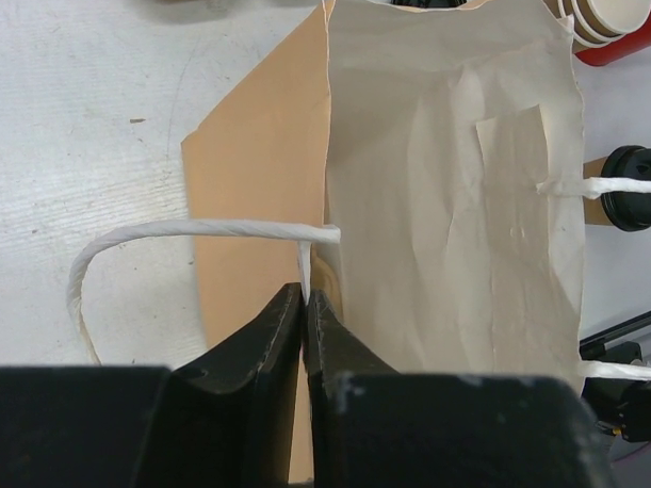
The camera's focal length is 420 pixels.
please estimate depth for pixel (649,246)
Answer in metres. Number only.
0.578
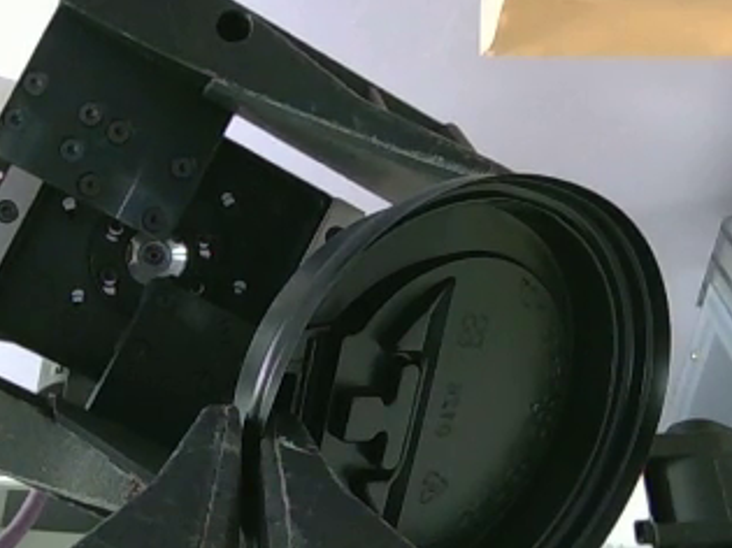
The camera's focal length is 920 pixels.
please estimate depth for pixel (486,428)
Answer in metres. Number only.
0.181
